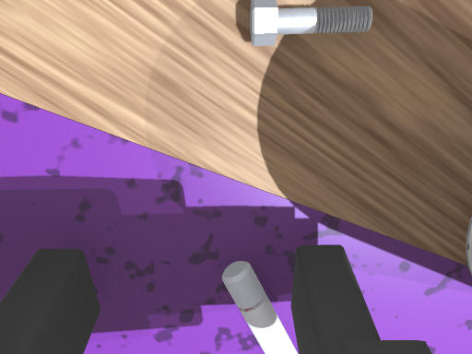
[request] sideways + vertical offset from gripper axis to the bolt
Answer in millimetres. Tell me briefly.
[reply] The move is 24 mm right and 58 mm up.
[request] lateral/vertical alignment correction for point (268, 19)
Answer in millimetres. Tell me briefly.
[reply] 17 mm right and 58 mm up.
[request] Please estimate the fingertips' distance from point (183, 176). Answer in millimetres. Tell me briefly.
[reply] I'd put it at 26 mm.
